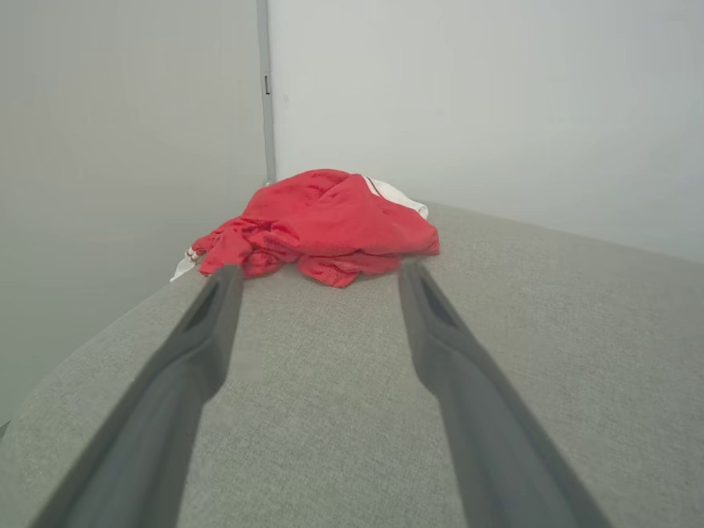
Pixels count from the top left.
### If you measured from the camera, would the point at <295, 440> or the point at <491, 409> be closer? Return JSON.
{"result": "point at <491, 409>"}

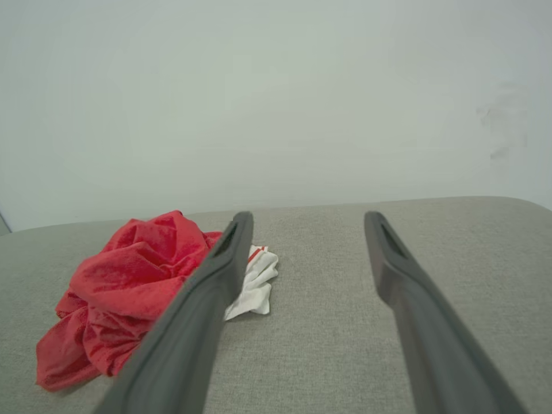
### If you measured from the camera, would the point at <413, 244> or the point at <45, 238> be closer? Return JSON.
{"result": "point at <413, 244>"}

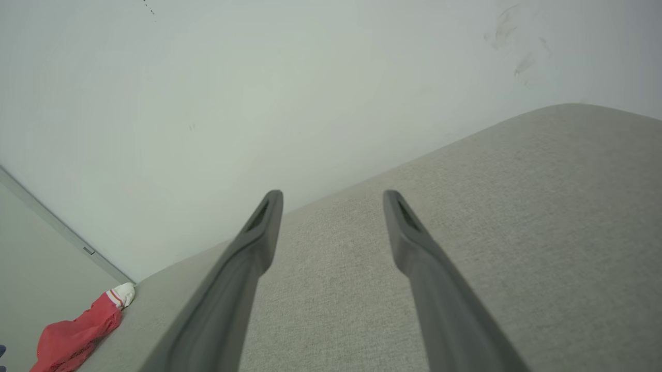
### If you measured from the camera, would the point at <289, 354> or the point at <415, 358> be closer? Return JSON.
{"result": "point at <415, 358>"}

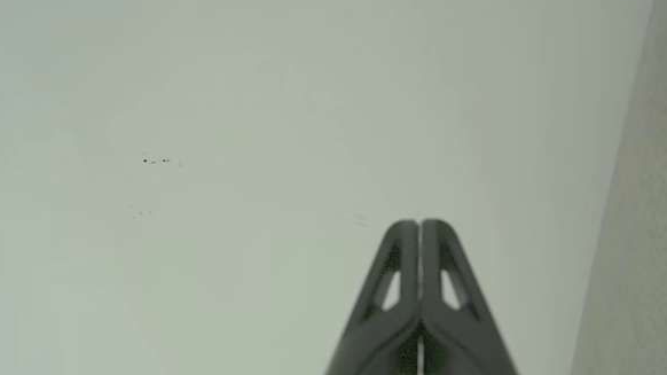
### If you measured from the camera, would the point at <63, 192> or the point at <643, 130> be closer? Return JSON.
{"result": "point at <643, 130>"}

